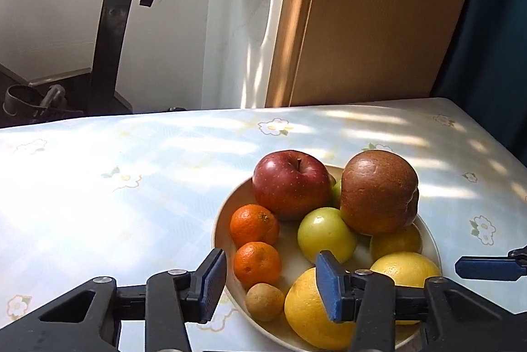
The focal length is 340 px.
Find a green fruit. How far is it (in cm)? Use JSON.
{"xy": [322, 231], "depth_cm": 25.2}
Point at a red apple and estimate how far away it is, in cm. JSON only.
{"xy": [292, 183], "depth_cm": 26.8}
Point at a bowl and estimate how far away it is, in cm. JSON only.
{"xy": [403, 338], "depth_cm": 21.0}
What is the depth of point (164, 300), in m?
0.085
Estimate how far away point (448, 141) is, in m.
0.476
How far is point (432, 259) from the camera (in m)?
0.275
